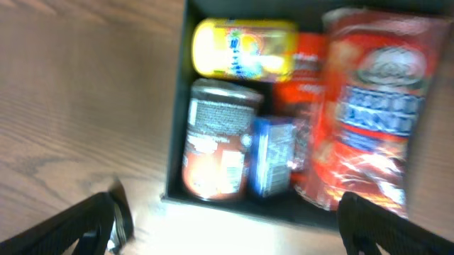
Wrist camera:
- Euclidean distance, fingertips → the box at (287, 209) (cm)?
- 12.9 cm
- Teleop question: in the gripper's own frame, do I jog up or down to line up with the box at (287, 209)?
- down
